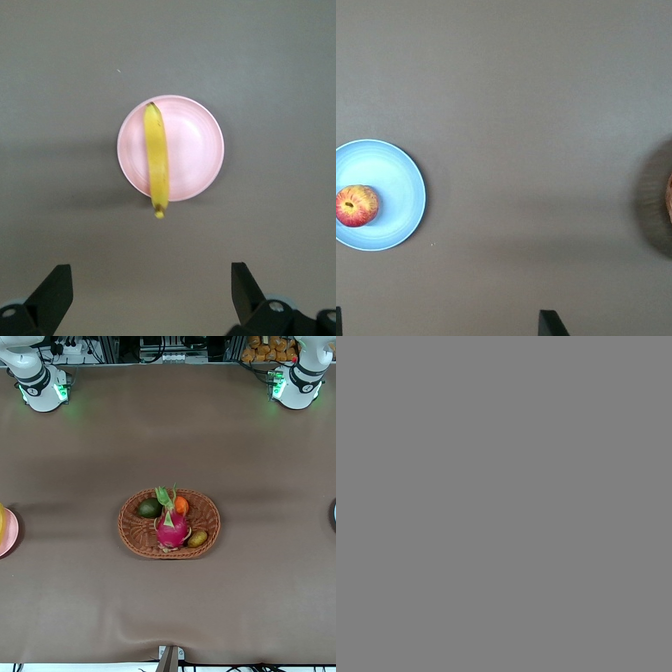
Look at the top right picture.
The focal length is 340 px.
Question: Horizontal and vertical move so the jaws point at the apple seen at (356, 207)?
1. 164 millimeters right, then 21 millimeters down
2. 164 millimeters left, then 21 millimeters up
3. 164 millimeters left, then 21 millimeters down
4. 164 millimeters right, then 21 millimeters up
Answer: 2

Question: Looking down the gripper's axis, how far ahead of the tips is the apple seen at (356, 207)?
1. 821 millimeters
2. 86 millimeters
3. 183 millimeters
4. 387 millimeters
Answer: 4

